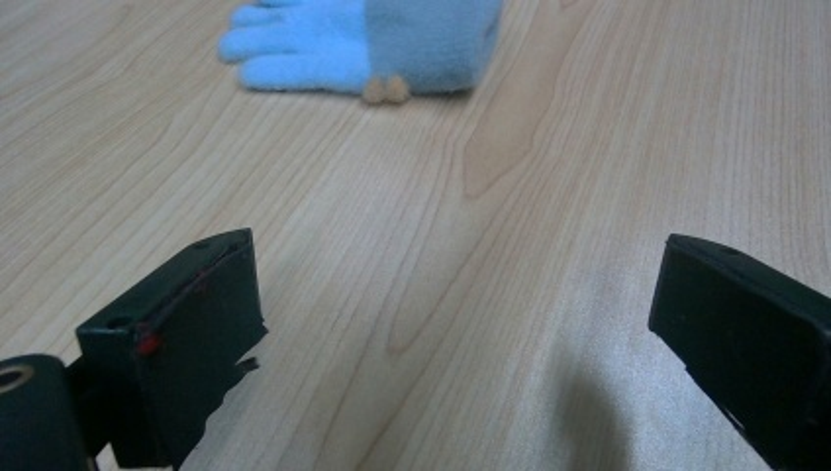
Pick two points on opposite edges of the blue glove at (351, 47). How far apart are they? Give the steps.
Real span ≈ 12.5 cm
Opposite edges: (220, 47), (492, 47)
Apparent span = 492 - 220 = 272 px
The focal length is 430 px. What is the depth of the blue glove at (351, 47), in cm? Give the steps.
Distance = focal length * real span / apparent span = 430 * 12.5 / 272 = 19.8 cm
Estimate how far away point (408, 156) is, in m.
0.16
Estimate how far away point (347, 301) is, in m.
0.13
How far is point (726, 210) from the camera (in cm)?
13.6
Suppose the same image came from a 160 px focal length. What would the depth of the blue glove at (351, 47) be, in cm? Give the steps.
Distance = focal length * real span / apparent span = 160 * 12.5 / 272 = 7.4 cm
